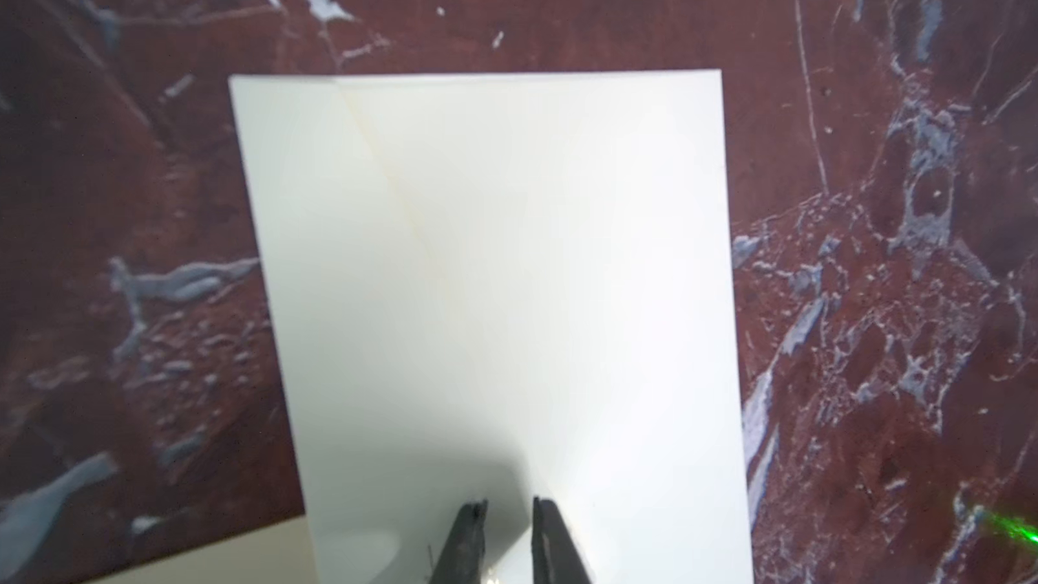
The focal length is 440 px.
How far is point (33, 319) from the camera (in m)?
0.072
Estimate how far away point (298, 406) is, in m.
0.086
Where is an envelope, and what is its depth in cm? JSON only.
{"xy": [492, 288], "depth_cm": 9.7}
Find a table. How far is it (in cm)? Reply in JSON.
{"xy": [22, 222], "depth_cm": 7.1}
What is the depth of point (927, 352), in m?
0.150
